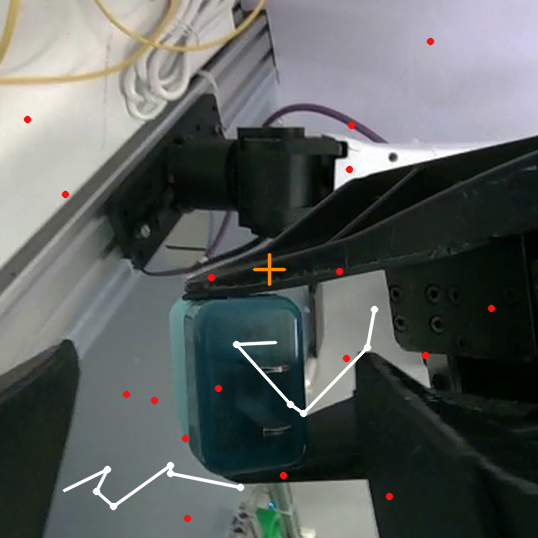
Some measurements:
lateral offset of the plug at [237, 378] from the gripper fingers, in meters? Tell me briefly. Roughly 0.006 m right for the plug at [237, 378].
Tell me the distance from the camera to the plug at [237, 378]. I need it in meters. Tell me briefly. Somewhere near 0.132 m.
